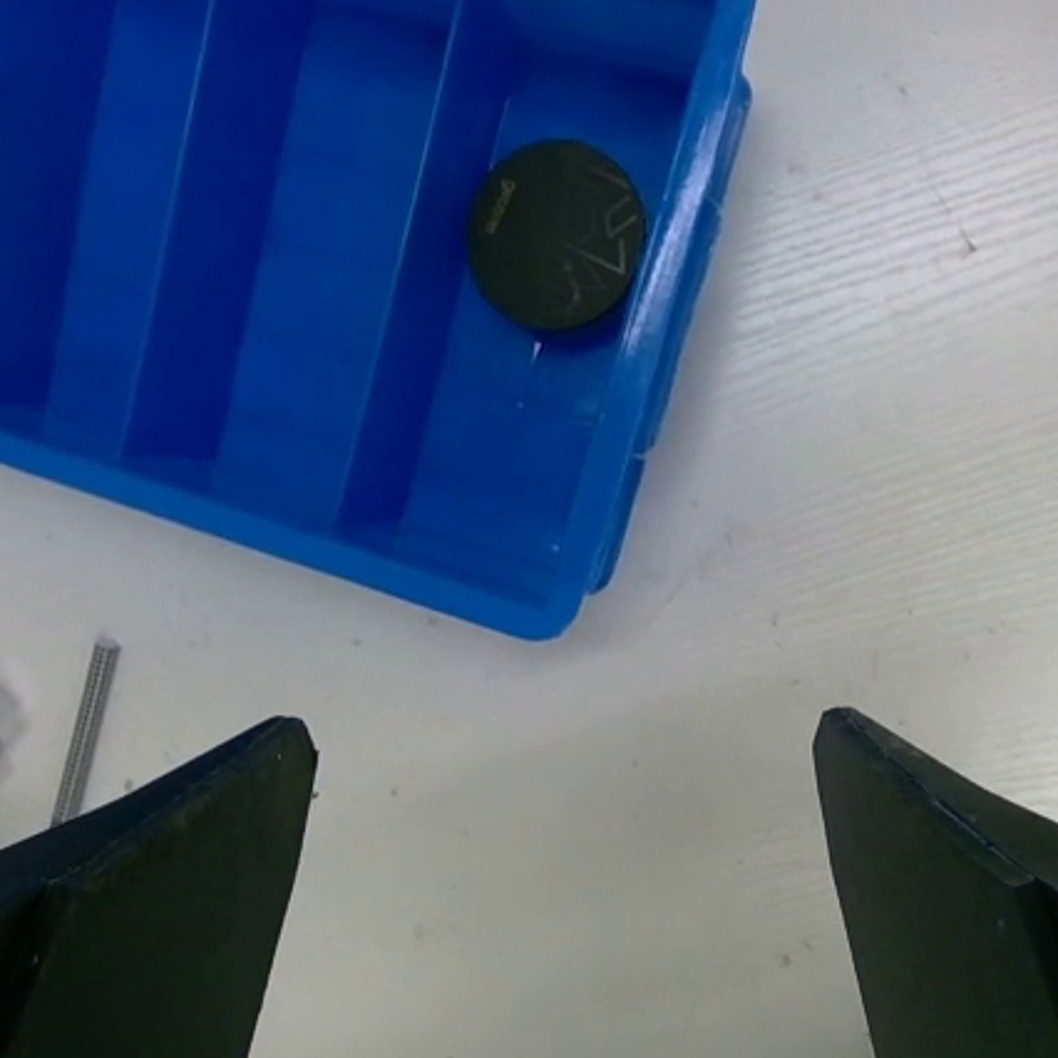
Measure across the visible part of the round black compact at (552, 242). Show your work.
Physical size ~ 6.2 cm
Endpoints: (519, 325), (590, 147)
Size in pixels = sqrt((590 - 519)**2 + (325 - 147)**2) = 192 px
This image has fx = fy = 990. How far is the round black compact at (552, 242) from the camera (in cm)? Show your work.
Depth = focal length * physical size / size in pixels = 990 * 6.2 / 192 = 32.0 cm
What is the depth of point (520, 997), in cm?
40.1
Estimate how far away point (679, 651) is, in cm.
37.1
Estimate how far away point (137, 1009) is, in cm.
9.3
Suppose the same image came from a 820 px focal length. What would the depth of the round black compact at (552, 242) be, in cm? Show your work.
Depth = focal length * physical size / size in pixels = 820 * 6.2 / 192 = 26.5 cm
